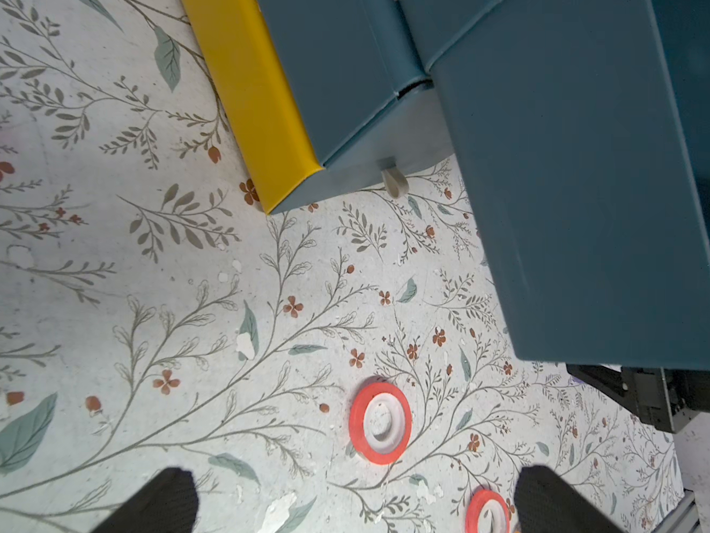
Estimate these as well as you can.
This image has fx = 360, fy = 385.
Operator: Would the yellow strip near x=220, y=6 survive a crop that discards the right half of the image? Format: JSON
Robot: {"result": "yes"}
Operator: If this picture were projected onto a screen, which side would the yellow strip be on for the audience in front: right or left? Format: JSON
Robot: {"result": "left"}
